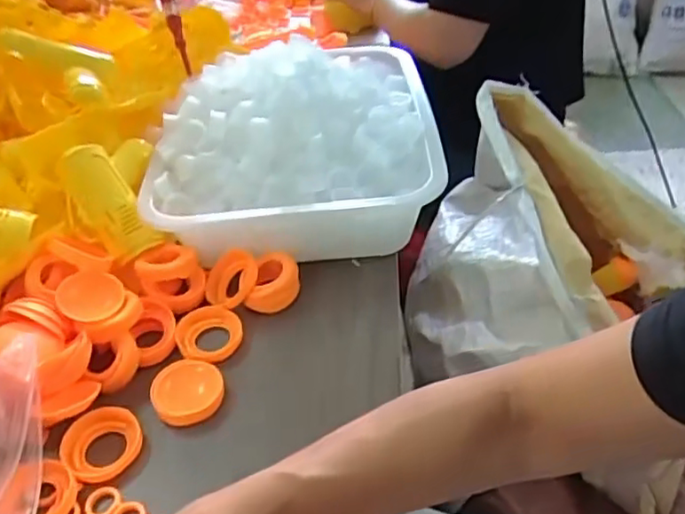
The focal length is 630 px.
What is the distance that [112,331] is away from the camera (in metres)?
0.52

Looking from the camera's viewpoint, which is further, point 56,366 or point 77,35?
point 77,35

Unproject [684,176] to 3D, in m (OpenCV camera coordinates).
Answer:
(0.990, -0.234, 1.831)

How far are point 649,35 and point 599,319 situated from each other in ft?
6.67

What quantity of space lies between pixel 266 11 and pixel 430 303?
0.75 m

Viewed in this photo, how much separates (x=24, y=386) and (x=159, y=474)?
0.12 metres

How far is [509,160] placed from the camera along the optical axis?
620 millimetres

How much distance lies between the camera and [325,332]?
0.58 m

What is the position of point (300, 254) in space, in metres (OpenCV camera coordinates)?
(-0.042, -0.003, 0.616)

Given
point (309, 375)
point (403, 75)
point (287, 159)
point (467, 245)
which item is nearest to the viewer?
point (309, 375)

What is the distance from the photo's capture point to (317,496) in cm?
33.0

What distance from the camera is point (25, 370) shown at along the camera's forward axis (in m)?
0.46

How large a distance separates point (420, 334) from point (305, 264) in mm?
145

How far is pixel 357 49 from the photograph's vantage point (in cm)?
82.6

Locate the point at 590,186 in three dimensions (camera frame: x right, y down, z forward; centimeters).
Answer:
(26.5, -7.5, 67.4)

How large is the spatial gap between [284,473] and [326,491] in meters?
0.03

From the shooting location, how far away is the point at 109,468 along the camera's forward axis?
469mm

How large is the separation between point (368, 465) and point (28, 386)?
274 mm

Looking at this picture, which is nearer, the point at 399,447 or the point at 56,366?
the point at 399,447

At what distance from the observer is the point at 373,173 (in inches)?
23.78

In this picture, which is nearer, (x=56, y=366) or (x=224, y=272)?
(x=56, y=366)

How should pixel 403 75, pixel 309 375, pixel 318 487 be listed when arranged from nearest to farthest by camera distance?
pixel 318 487 < pixel 309 375 < pixel 403 75

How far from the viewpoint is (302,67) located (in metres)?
0.66
